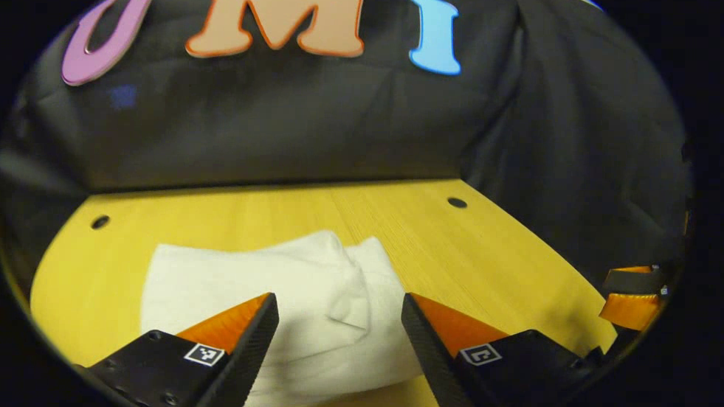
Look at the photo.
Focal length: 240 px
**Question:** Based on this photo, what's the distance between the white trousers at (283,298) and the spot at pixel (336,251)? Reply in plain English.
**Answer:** approx 104 mm

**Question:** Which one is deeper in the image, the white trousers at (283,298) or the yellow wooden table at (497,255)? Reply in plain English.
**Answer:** My answer is the yellow wooden table.

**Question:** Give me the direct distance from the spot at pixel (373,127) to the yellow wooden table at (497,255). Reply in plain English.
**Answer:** Looks like 389 mm.

